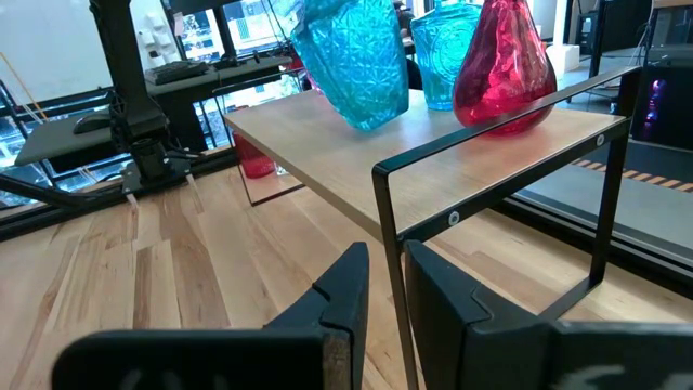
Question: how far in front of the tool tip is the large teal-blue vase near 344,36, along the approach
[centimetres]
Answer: around 18.4 cm

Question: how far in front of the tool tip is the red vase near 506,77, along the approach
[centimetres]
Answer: around 14.4 cm

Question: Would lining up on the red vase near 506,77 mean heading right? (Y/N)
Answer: Y

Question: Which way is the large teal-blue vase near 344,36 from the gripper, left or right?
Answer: left

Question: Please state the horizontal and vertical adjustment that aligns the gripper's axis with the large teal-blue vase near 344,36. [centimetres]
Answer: 1.7 cm to the left, 7.4 cm up

